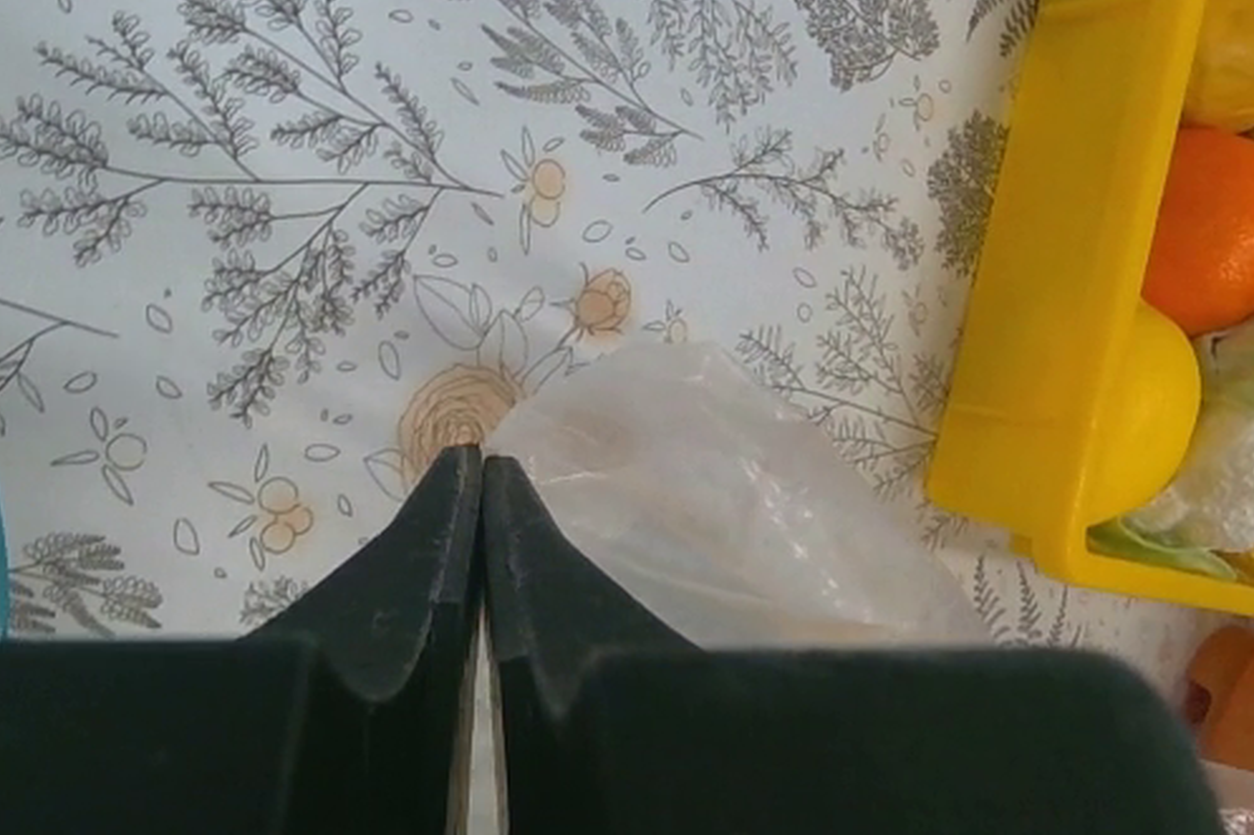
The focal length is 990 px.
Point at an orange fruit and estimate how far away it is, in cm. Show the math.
Location: (1230, 230)
Opposite edges: (1207, 330), (1253, 141)
Size in the image = sqrt((1253 - 1207)**2 + (330 - 141)**2) = 195 px
Real size ~ 6.7 cm
Distance from the camera = focal length * real size / size in the image = 990 * 6.7 / 195 = 34.0 cm
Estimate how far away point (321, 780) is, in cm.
3.5
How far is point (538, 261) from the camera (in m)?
0.264
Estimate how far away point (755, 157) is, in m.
0.303
